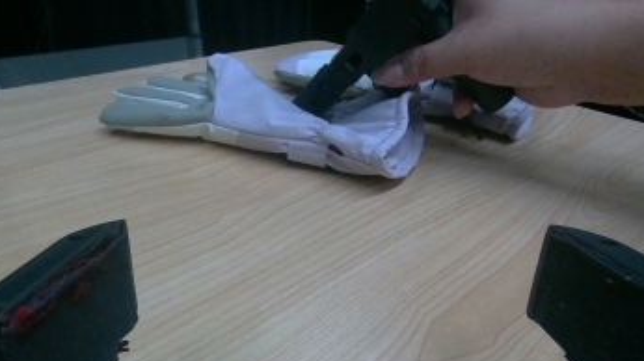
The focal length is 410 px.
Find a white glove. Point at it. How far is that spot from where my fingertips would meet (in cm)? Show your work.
Where the fingertips would meet: pixel (328, 250), depth ≈ 11.4 cm
White glove: pixel (231, 112), depth ≈ 28.5 cm
Forward = object depth - fingertip depth = 28.5 - 11.4 = 17.1 cm
Right of the fingertips ≈ -5.4 cm
Down from the fingertips ≈ -8.6 cm
Straight-line distance = sqrt(forward^2 + right^2 + down^2) = sqrt(17.1^2 + (-5.4)^2 + (-8.6)^2) = 19.9 cm
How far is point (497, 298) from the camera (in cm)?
18.1
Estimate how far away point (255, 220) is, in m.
0.229
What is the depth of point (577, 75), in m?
0.220
